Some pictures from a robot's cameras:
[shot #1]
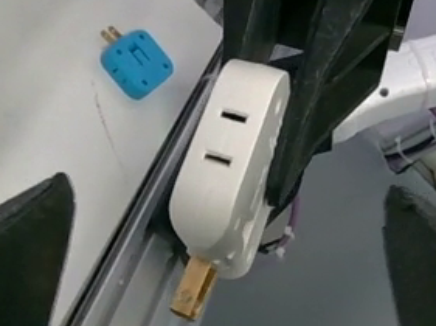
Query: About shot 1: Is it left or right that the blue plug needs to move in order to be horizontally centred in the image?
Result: right
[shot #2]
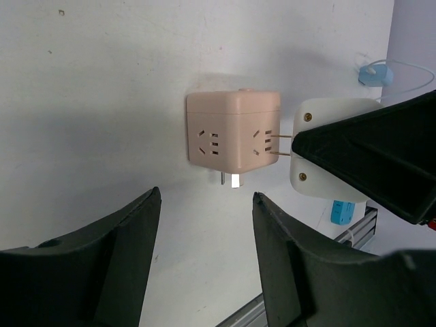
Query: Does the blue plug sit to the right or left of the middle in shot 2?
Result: right
